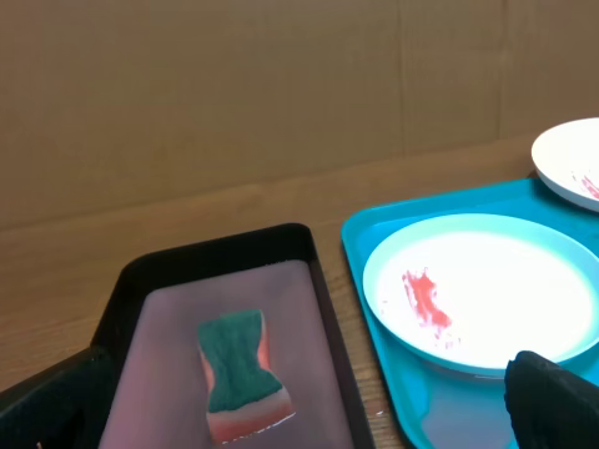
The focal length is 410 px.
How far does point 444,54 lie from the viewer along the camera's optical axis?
553mm

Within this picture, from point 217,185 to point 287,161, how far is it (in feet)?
0.376

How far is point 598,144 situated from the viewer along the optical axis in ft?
1.540

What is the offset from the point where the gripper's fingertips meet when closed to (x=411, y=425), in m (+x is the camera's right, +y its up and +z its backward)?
(0.067, -0.090, -0.149)

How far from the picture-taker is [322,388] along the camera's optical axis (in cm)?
28.3

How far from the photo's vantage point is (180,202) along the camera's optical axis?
2.019 ft

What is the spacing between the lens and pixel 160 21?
52.4 cm

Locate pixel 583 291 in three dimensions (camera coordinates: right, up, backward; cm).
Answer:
(22.1, -5.2, -30.5)

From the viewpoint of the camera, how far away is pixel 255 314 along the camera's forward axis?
32.2 cm

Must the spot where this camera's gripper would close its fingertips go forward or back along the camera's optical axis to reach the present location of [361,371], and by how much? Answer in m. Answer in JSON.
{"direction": "forward", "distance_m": 0.197}

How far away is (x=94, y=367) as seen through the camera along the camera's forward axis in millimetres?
88

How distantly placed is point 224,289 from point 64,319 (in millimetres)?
168

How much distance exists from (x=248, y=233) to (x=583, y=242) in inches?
12.39

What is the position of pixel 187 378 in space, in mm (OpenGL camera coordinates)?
(-86, -119, -314)

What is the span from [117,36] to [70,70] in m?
0.082

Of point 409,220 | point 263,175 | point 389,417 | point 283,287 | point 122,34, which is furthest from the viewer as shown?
point 263,175

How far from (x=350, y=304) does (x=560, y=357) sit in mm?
161

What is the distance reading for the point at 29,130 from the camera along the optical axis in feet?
1.913

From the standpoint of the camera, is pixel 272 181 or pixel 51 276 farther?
pixel 272 181

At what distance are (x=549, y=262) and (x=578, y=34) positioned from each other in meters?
0.400

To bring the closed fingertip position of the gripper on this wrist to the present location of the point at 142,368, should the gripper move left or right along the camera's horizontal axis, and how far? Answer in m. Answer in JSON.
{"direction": "left", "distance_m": 0.130}

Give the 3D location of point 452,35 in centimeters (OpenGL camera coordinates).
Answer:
(20.8, 25.7, -54.3)

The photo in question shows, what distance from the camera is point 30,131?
1.917ft

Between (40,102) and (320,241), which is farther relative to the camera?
(40,102)

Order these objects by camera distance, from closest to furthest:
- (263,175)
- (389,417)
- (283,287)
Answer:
(389,417) < (283,287) < (263,175)

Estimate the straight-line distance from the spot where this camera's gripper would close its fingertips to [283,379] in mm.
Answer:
216
